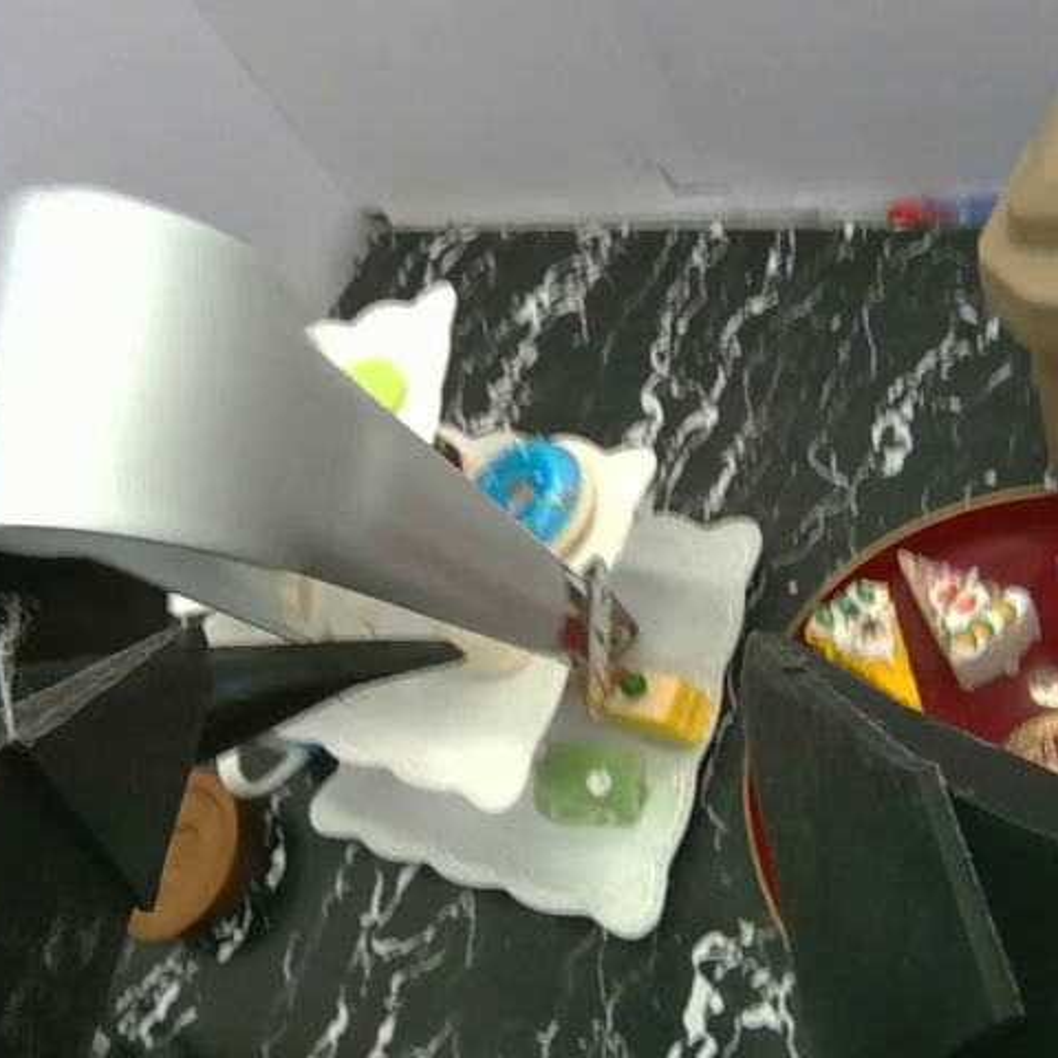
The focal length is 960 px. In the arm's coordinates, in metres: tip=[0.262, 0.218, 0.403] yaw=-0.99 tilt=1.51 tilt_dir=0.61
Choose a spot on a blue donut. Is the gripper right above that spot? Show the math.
Blue donut: at (532, 474)
Spot straight below the gripper: (900, 1023)
Gap right in the picture ≈ -0.096 m
Gap up in the picture ≈ 0.236 m
Picture right, in the arm's axes = (cos(yaw), sin(yaw)) = (cos(-0.99), sin(-0.99)) = (0.549, -0.836)
Picture up, in the arm's axes = (-sin(yaw), cos(yaw)) = (0.836, 0.549)
Move = gap right × picture right + gap up × picture up = -0.096 × (0.549, -0.836) + 0.236 × (0.836, 0.549) = (0.145, 0.210) m
Goal = tip + move = (0.262, 0.218) + (0.145, 0.210) = (0.407, 0.428) m
Distance to move = √(0.145² + 0.210²) = 0.255 m
Lined up (within 0.02 m)? 0.255 ≥ 0.02, so no
